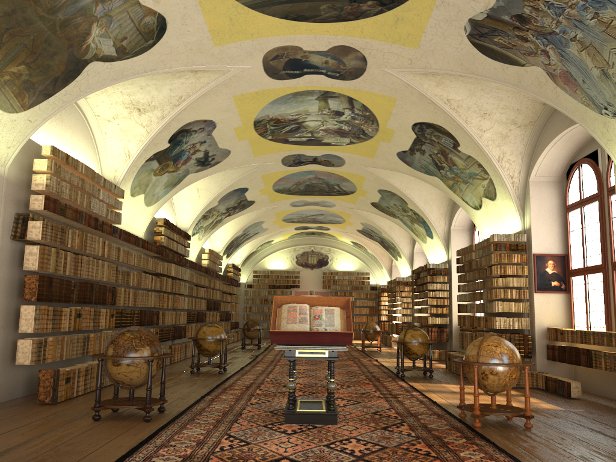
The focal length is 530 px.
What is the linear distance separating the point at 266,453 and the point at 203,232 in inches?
731

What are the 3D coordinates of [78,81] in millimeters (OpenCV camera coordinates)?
(-4283, -2989, 9955)

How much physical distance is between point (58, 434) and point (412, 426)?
505cm

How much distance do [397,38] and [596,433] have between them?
8003 millimetres

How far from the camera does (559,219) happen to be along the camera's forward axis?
13.8m

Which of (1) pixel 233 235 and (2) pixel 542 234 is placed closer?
(2) pixel 542 234

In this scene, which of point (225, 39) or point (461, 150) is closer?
point (225, 39)

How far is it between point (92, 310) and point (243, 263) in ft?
87.2

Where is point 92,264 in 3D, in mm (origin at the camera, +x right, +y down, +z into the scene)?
(-4884, 528, 12078)

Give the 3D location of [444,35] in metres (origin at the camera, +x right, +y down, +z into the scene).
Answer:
(2.64, -3.98, 10.32)

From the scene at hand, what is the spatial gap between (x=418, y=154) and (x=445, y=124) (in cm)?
287

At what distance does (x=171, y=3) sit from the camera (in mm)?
9354

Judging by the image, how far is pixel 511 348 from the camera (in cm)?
842

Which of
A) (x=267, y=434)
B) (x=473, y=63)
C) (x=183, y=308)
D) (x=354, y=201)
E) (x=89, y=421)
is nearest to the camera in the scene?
(x=267, y=434)

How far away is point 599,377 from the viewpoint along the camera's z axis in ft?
39.5

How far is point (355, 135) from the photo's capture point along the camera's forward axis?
55.9ft

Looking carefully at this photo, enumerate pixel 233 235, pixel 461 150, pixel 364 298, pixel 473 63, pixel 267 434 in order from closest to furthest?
pixel 267 434
pixel 473 63
pixel 461 150
pixel 233 235
pixel 364 298

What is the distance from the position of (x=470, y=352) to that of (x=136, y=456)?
523 cm

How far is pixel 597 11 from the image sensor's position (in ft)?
25.7

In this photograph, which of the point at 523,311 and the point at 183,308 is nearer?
the point at 523,311

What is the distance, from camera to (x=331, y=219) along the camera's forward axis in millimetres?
32255

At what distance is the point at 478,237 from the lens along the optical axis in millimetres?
20687

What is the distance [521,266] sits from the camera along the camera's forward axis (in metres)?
13.6
